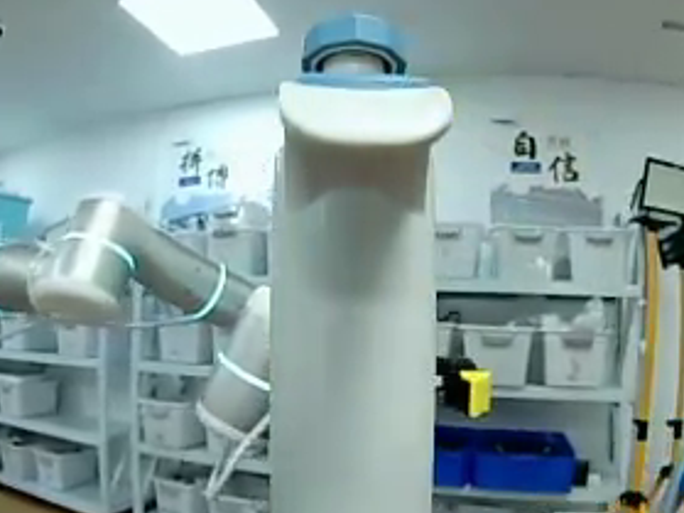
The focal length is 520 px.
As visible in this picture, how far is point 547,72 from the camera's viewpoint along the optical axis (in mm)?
2643

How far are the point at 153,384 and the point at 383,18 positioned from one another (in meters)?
2.41

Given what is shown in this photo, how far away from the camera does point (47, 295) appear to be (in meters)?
0.66

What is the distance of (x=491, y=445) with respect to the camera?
2221 millimetres

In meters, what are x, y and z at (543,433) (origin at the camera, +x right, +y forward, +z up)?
(0.983, 2.274, -0.830)

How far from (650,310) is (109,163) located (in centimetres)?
338.7

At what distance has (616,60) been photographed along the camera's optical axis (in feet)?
7.74

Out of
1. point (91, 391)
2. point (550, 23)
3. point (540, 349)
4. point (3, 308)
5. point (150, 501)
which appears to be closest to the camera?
point (3, 308)

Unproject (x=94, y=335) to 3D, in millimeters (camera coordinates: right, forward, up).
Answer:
(-1343, 2557, -381)

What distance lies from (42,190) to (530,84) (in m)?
3.49

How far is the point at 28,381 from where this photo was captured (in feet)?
9.03

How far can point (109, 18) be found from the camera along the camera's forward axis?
7.379 feet

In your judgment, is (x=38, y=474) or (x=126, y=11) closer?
(x=126, y=11)

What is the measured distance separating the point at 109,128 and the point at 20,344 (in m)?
1.64

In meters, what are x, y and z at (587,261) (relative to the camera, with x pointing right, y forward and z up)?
(0.995, 1.951, 0.009)

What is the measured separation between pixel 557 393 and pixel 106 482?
2.30 m

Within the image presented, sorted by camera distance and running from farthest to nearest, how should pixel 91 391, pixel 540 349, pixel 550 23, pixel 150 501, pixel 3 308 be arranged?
1. pixel 91 391
2. pixel 150 501
3. pixel 550 23
4. pixel 540 349
5. pixel 3 308

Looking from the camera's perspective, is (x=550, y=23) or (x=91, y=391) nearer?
(x=550, y=23)

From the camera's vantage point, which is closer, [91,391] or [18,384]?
[18,384]

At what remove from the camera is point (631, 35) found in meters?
2.11

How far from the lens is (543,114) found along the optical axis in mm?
2632

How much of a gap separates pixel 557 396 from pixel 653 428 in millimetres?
832

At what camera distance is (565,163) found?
255.2 centimetres
